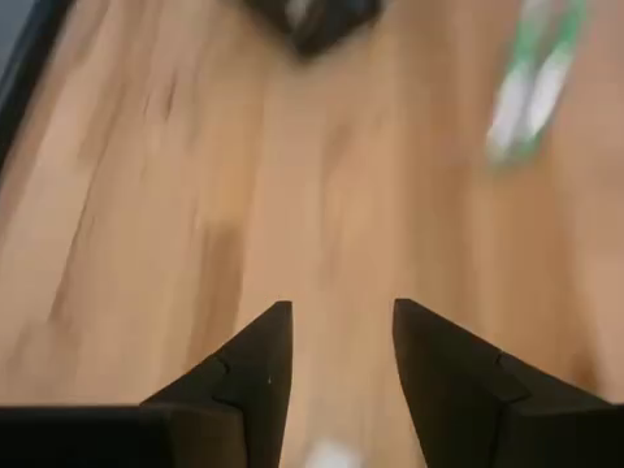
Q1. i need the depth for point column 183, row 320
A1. 242 millimeters.

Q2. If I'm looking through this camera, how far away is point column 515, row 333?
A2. 197 millimeters.

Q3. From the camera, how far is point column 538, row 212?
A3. 218 millimeters.

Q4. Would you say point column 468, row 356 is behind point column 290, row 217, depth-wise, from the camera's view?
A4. No.

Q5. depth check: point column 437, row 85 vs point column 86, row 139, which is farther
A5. Point column 86, row 139.

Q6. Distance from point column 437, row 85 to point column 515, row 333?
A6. 159 millimeters.

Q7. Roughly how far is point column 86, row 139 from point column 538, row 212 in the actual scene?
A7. 322 millimeters.

